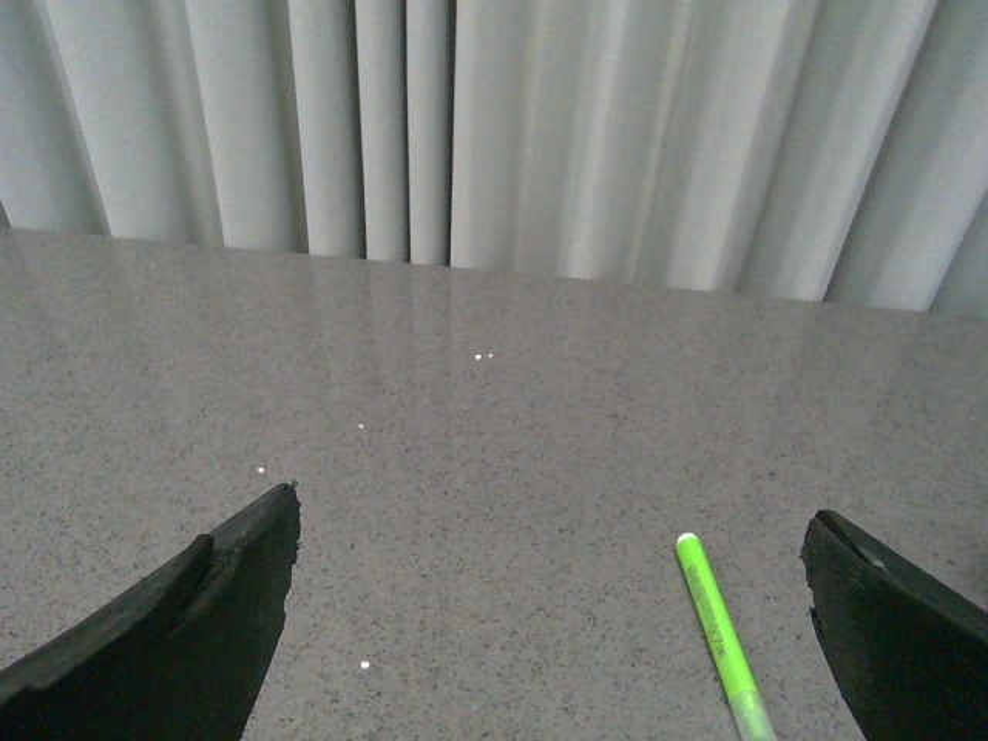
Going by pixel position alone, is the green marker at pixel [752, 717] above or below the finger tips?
Below
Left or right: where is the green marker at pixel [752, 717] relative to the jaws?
Right
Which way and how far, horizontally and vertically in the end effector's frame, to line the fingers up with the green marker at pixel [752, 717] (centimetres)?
Right 11.3 centimetres / down 21.2 centimetres
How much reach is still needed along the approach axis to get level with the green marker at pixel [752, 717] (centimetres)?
9.2 centimetres
